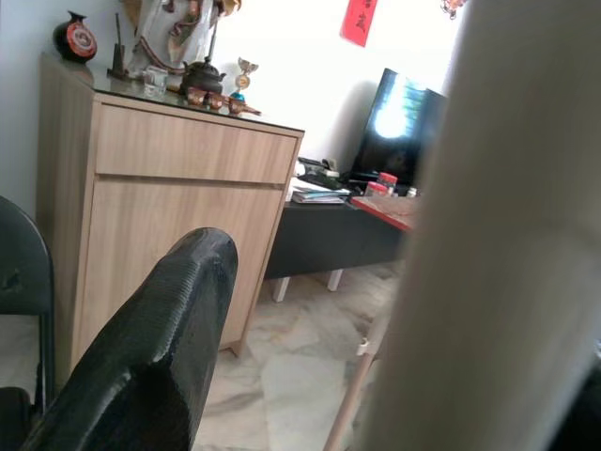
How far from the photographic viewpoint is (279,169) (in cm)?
115.3

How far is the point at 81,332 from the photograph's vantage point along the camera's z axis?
37.88 inches

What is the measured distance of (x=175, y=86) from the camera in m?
1.105

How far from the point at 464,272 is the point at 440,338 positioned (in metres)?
0.024

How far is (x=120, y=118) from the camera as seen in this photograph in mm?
832

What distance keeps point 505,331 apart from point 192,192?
0.977 meters

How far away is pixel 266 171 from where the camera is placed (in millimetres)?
1121

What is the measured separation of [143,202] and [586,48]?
979mm

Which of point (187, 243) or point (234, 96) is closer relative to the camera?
point (187, 243)

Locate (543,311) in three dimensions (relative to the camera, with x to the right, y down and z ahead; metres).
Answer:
(0.055, 0.019, 0.086)

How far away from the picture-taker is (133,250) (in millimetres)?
974

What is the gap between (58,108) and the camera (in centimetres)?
98.4

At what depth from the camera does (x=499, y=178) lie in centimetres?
8.6

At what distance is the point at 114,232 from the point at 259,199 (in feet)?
1.355

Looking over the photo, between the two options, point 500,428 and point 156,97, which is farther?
point 156,97

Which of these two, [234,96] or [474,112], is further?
[234,96]

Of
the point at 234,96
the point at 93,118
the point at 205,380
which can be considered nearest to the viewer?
the point at 205,380

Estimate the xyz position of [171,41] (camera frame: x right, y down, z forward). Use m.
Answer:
(-0.393, -0.552, 1.094)

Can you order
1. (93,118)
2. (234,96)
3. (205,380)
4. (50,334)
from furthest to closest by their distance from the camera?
(234,96), (93,118), (50,334), (205,380)

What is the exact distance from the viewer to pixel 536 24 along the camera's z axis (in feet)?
0.271

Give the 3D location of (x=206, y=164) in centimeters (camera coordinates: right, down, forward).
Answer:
(-25.8, -16.8, 98.2)

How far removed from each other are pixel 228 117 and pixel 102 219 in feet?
1.306
